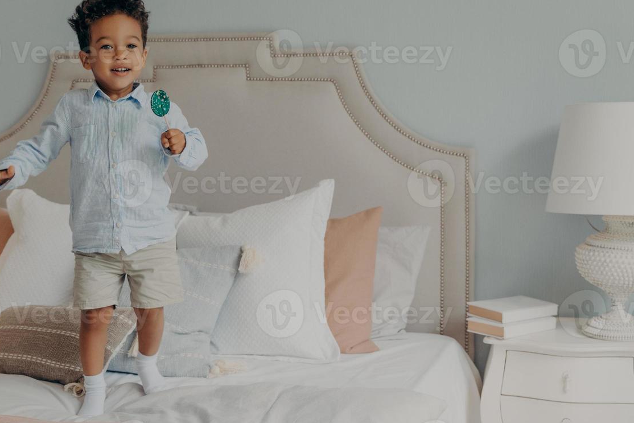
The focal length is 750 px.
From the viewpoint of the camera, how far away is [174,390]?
5.57 feet

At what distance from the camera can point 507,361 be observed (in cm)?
210

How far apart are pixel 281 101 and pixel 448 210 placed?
66 cm

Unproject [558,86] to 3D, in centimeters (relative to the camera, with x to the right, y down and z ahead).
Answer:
(76, -39, 235)

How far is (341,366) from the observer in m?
2.02

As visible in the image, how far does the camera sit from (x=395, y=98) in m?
2.48

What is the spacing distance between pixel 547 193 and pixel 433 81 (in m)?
0.51

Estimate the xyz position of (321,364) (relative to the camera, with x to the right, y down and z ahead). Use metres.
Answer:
(0.01, 0.42, 2.04)

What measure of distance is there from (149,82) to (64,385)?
1178 mm

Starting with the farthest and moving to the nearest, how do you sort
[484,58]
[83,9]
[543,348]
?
1. [484,58]
2. [543,348]
3. [83,9]

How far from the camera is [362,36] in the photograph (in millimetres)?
2492

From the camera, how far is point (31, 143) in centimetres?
177

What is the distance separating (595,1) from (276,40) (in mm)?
1026

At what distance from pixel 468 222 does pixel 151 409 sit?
4.01 ft

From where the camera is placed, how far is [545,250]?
239 cm

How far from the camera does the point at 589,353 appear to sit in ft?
6.61

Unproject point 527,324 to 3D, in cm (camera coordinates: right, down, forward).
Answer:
(60, 32, 213)

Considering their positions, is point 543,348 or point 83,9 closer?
point 83,9

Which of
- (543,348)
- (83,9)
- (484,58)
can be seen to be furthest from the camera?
(484,58)

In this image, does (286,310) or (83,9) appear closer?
(83,9)

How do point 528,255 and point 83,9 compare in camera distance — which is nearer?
point 83,9

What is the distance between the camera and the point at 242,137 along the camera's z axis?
8.39 ft

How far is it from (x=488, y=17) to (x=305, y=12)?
23.8 inches
